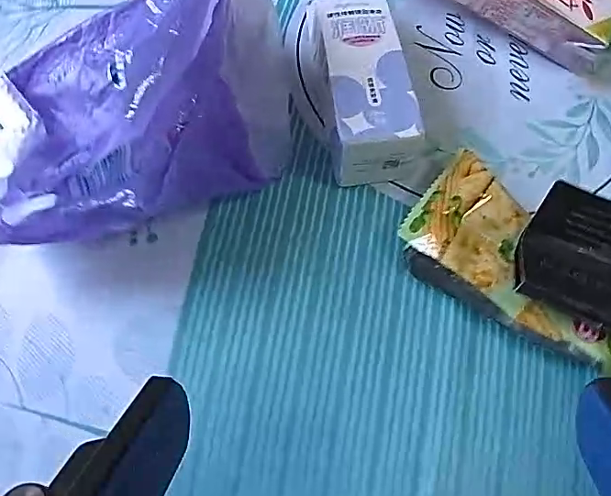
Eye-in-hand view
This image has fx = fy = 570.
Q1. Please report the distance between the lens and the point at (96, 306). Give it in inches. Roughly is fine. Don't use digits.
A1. nine inches

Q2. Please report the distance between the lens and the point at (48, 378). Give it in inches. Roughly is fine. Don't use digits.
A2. nine inches

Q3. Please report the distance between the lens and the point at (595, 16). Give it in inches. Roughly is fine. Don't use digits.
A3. ten inches

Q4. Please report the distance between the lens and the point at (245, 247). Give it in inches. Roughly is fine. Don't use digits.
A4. nine inches

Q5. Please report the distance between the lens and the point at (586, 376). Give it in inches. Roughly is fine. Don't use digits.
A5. eight inches

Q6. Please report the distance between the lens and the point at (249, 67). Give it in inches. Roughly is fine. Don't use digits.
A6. nine inches

